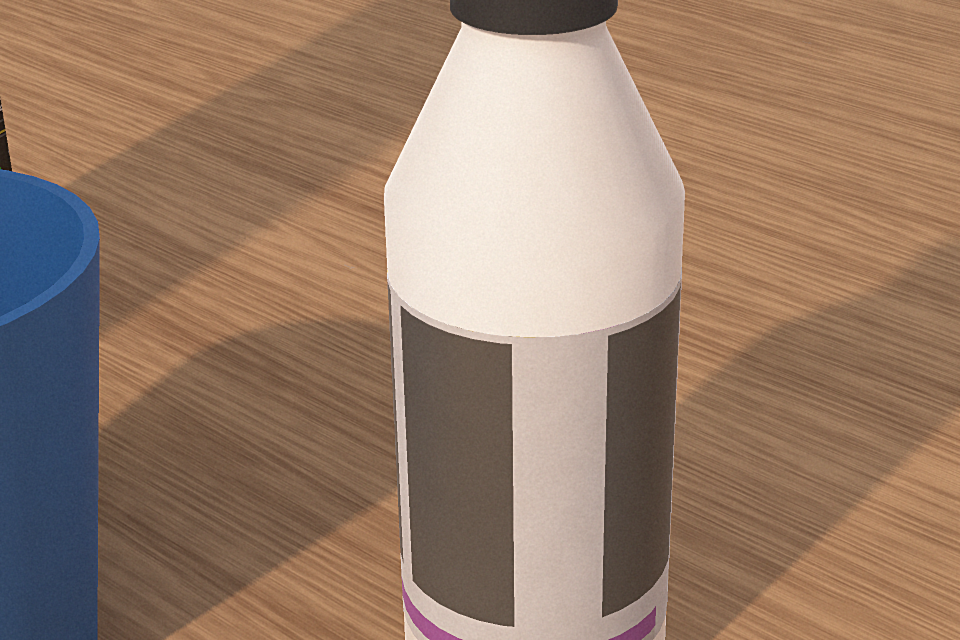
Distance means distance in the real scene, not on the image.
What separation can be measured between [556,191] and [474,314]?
0.027m

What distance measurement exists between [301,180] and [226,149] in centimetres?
4.0

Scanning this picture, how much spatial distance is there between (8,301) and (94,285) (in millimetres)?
49

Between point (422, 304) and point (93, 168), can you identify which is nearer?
point (422, 304)

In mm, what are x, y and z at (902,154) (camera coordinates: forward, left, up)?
(615, -149, 58)

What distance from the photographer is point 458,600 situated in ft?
1.143

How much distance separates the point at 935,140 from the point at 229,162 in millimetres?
252

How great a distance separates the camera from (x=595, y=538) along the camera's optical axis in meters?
0.338

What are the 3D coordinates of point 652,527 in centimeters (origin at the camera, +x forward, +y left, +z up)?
(34.8, -3.4, -4.1)

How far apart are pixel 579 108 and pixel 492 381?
5.2cm

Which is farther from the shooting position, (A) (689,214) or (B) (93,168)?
(B) (93,168)

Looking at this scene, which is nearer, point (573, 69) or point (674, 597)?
point (573, 69)

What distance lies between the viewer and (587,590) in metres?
0.343

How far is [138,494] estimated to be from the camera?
0.440 m

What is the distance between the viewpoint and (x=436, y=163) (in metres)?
0.312

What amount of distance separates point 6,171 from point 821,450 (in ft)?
0.708

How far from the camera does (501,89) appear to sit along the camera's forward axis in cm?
30.5

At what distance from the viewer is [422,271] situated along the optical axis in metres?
0.317

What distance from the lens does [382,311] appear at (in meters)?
0.522

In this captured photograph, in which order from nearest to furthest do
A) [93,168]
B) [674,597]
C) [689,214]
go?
[674,597]
[689,214]
[93,168]

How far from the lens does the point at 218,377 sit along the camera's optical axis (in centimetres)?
49.0

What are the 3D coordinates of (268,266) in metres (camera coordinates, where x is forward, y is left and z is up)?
(0.548, 0.066, 0.017)

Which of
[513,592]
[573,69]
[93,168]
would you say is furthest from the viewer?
[93,168]
